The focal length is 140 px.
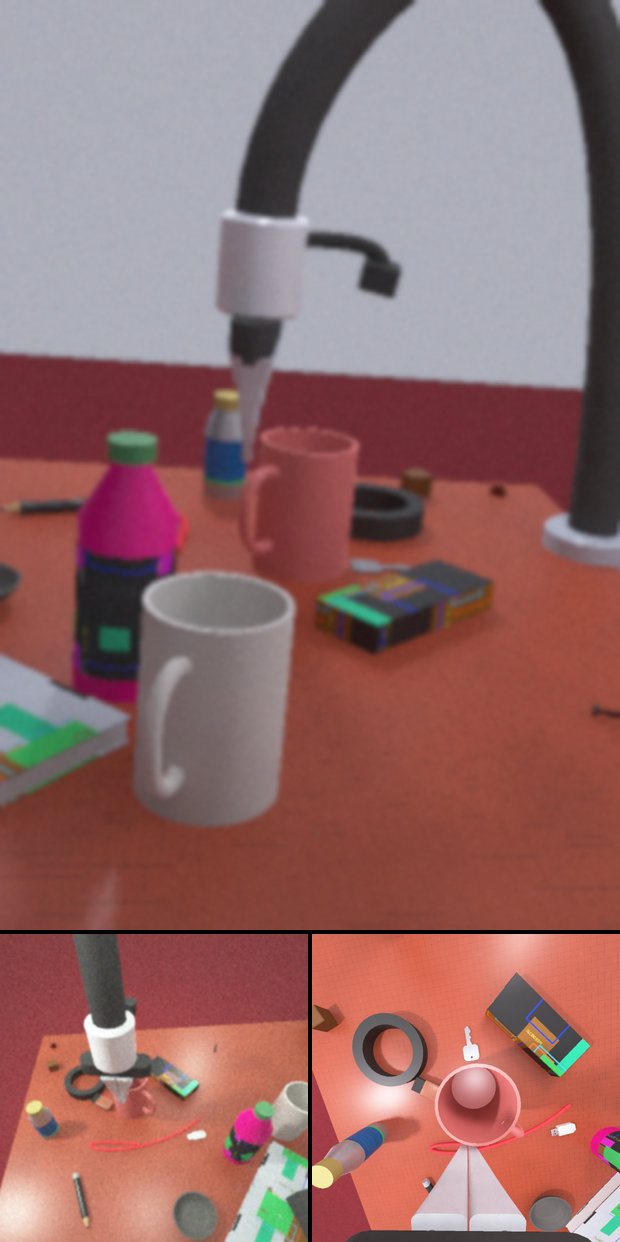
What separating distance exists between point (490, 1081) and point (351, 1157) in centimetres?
22.1

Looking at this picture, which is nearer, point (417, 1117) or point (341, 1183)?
point (417, 1117)

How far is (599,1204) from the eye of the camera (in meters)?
0.259

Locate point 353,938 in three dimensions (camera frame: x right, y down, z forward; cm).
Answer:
(-16.5, -22.0, 20.4)

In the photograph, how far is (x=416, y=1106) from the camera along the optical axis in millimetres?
247

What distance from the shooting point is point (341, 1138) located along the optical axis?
261 mm

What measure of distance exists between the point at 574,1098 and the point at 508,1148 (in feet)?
0.469

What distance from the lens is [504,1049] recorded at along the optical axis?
0.745 feet

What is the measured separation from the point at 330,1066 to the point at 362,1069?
76mm

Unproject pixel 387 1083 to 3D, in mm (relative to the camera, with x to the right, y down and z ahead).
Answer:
(-123, -6, 217)

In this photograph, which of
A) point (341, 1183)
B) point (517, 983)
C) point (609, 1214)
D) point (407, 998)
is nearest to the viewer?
point (517, 983)

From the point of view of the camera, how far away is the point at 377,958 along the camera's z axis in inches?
8.18

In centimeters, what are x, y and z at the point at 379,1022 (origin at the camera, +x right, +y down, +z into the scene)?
(-12.4, -9.5, 20.1)

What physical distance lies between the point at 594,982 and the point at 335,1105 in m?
0.468

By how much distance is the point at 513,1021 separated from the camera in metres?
0.196

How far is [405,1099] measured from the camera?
246 millimetres

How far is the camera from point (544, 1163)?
26.2cm

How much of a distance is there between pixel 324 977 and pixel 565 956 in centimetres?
36.4

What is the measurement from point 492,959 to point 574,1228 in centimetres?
50.1

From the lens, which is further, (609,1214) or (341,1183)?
(341,1183)

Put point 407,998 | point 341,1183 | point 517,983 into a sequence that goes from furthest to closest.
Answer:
point 341,1183 > point 407,998 > point 517,983

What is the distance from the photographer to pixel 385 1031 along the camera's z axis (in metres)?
0.226

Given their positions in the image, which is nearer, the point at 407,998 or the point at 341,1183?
the point at 407,998
